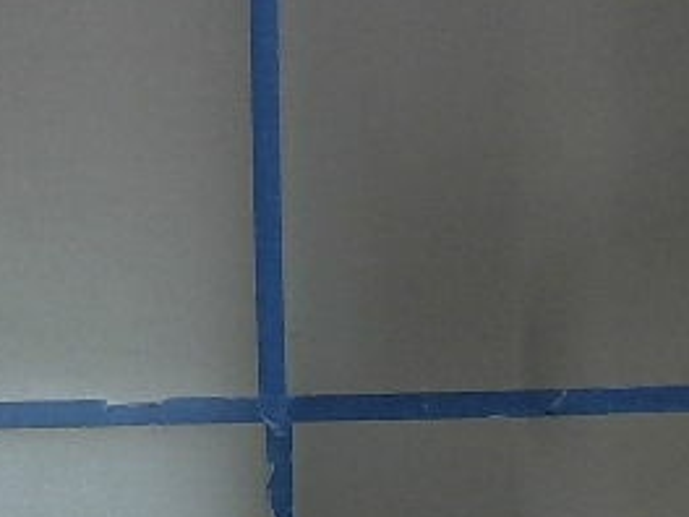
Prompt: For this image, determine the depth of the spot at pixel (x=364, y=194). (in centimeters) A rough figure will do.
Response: 45cm

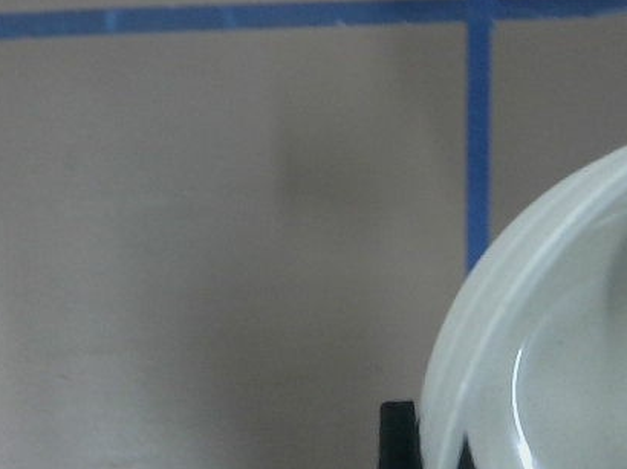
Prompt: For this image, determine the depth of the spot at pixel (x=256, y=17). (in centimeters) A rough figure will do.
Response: 27cm

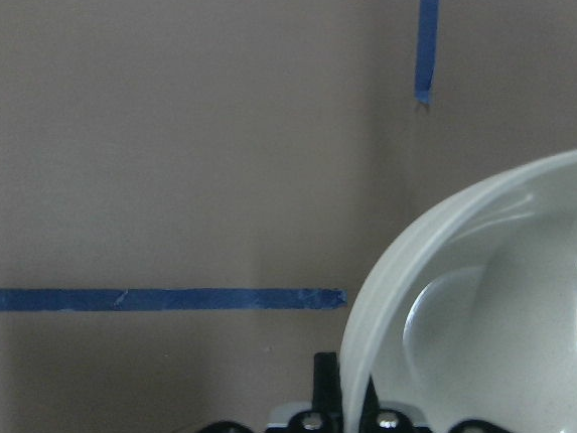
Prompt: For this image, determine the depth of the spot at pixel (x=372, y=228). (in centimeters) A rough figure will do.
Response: 23cm

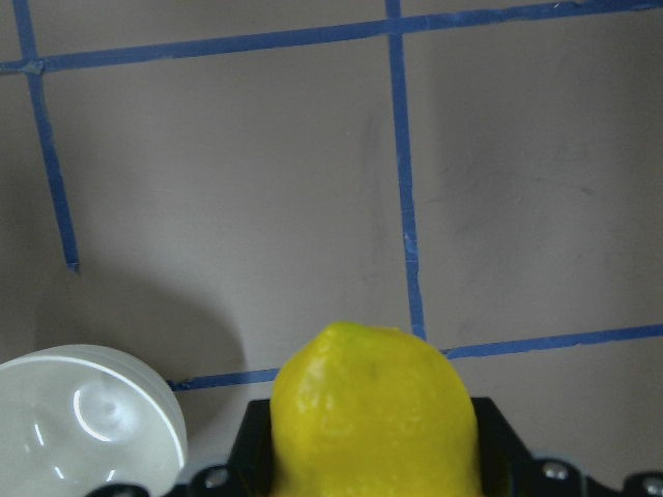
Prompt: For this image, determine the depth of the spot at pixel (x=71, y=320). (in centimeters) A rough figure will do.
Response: 36cm

